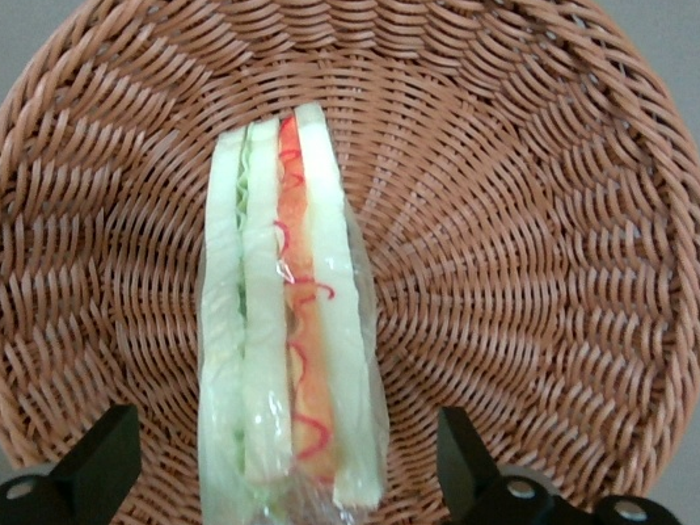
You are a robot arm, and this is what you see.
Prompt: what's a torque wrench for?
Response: A torque wrench is used to tighten bolts or nuts to a specific torque.

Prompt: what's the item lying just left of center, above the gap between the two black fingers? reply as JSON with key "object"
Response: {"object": "sandwich"}

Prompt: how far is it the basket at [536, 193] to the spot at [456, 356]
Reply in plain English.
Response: ~8 cm

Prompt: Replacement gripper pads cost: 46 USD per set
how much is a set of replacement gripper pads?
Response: A set of replacement gripper pads costs 46 USD.

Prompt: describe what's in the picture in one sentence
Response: A sandwich in clear plastic wrap lies in a round brown woven basket, with two black gripper fingers at the bottom edge.

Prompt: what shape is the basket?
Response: round, like a shallow bowl

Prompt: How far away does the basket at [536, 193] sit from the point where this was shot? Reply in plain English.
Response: About 23 cm.

